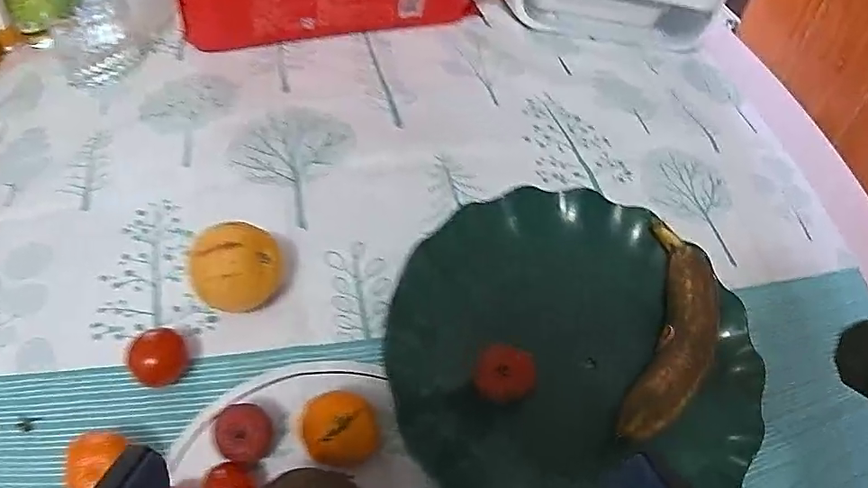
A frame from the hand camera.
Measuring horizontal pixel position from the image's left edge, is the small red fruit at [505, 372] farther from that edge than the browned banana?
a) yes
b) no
b
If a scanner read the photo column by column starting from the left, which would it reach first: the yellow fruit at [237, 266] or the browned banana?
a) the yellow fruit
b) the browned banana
a
